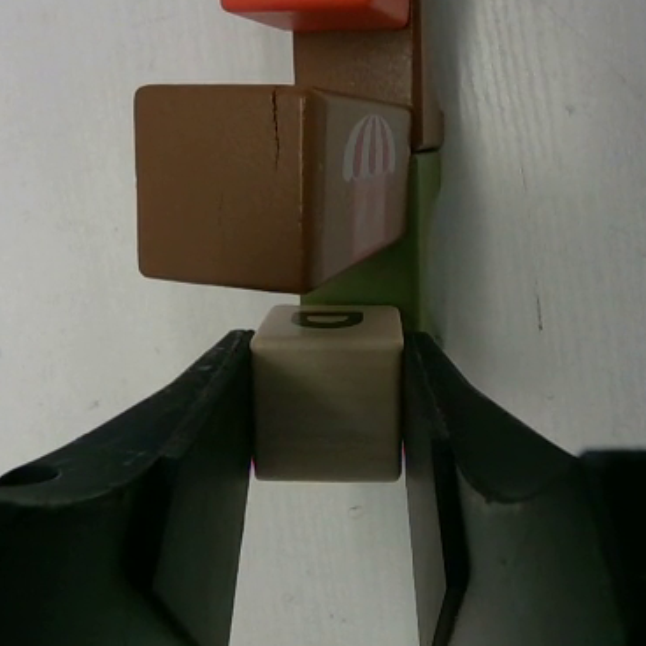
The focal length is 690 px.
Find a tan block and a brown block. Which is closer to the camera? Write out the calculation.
Tan block: at (323, 360), depth ≈ 12.9 cm
Brown block: at (272, 186), depth ≈ 10.0 cm
Depths: 10.0 < 12.9
Answer: brown block
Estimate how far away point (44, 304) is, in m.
0.231
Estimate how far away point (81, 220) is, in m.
0.221
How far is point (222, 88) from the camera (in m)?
0.100
